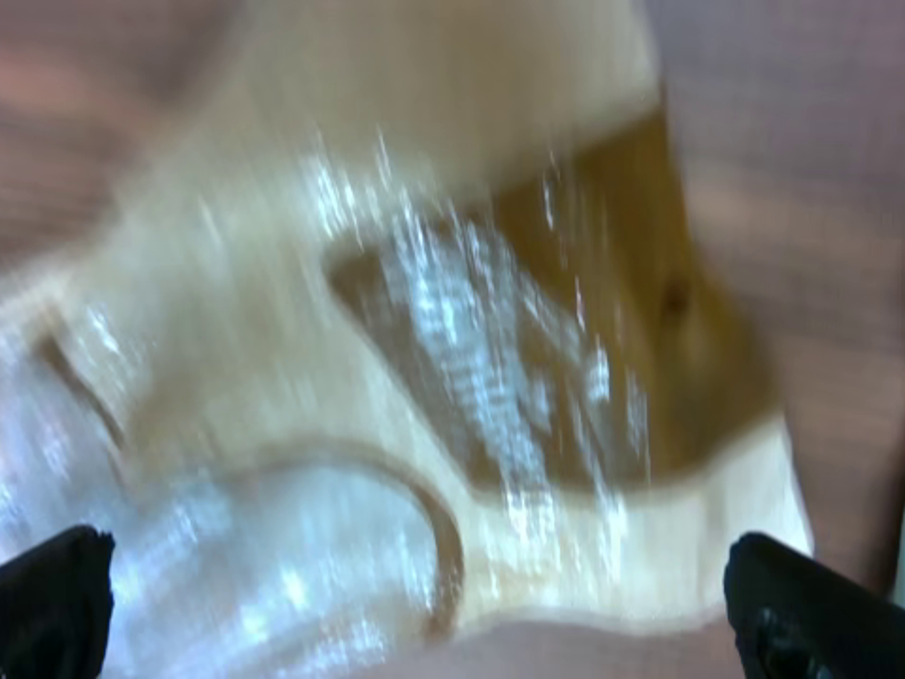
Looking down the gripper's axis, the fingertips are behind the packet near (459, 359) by 5 centimeters.
